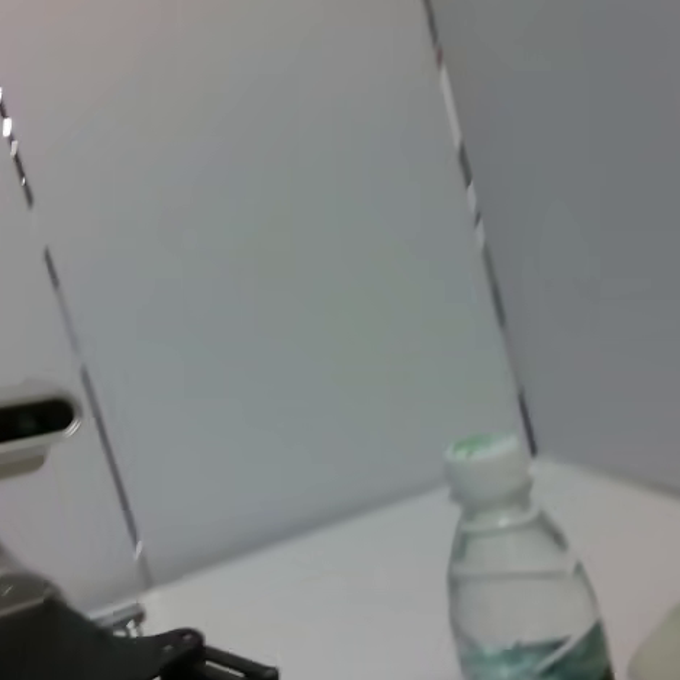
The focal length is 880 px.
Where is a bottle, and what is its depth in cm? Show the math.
Pixel: (527, 627)
Endpoints: (448, 587), (576, 559)
Span in pixels = √((576 - 448)² + (587 - 559)²) = 131 px
Real span ≈ 5.0 cm
Depth = focal length × real span / span in pixels = 880 × 5.0 / 131 = 33.6 cm
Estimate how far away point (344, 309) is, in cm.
82.5
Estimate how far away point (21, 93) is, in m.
0.735
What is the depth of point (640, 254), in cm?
65.6
